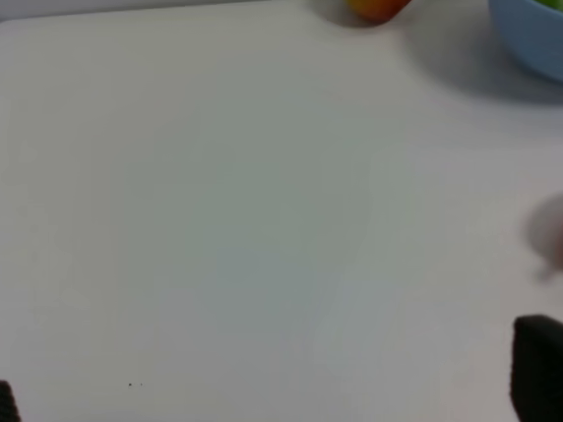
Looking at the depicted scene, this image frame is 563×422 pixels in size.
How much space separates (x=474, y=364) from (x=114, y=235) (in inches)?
10.11

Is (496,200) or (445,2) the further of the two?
(445,2)

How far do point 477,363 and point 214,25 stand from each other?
41.3 cm

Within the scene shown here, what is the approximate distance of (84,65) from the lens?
570mm

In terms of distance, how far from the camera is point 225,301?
0.392 meters

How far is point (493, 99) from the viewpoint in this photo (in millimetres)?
505

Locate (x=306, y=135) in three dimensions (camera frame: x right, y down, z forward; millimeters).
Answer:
(21, -62, 490)

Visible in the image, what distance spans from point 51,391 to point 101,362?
0.104 ft

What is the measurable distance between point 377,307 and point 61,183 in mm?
262

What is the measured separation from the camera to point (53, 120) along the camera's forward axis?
52.0cm

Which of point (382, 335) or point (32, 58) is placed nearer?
point (382, 335)

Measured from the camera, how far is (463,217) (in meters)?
0.426

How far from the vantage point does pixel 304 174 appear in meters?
0.461

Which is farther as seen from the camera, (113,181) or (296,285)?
(113,181)

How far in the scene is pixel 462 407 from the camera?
13.34 inches

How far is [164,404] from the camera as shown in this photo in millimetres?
350

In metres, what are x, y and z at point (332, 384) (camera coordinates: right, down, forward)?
(0.030, 0.101, 0.352)

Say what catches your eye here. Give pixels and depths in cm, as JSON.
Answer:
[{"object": "bowl", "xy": [546, 28], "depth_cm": 45.5}]
